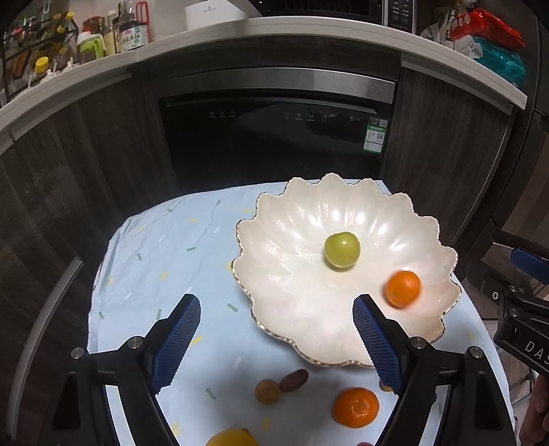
Report the depth value at the small brownish round fruit at (267, 391). 0.174 m
am i right that the green fruit at (341, 249) is further from camera than the orange mandarin at (402, 288)
True or false? true
Which is the closer of the two, the white scalloped bowl at (298, 310) or the pale blue cloth at (161, 251)? the white scalloped bowl
what's the real distance the white scalloped bowl at (298, 310) to the dark red oblong fruit at (294, 380) 0.083 m
Which is closer: the spot at (355, 49), the dark red oblong fruit at (294, 380)? the dark red oblong fruit at (294, 380)
Please tell me the depth of the spot at (347, 351) as seen from the camera. 0.199 m
Is it more than 0.1 m from the camera to the spot at (233, 403)? True or false? true
